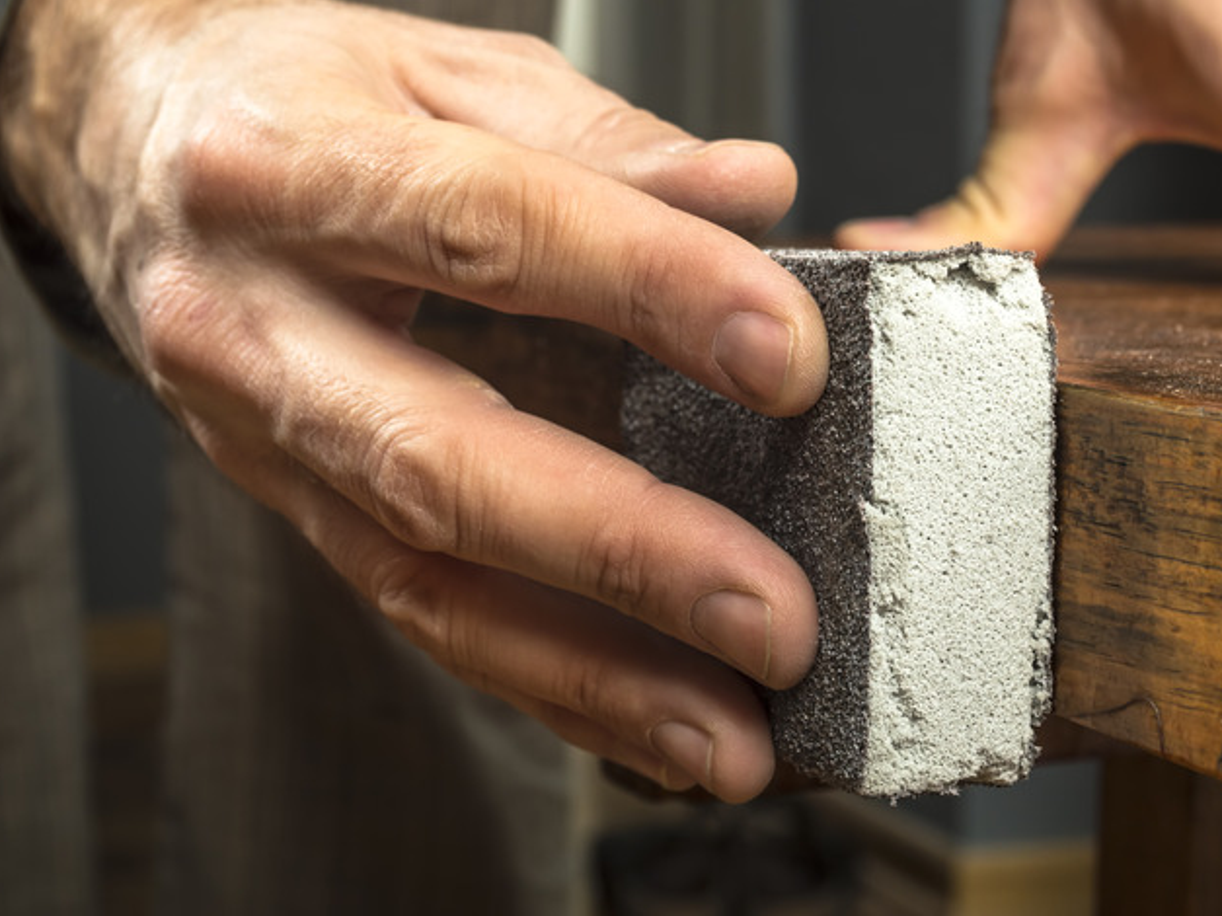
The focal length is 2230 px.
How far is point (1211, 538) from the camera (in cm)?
25.6
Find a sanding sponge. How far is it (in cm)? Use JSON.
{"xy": [897, 513], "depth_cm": 27.8}
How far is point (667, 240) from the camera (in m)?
0.287
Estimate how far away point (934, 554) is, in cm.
28.1
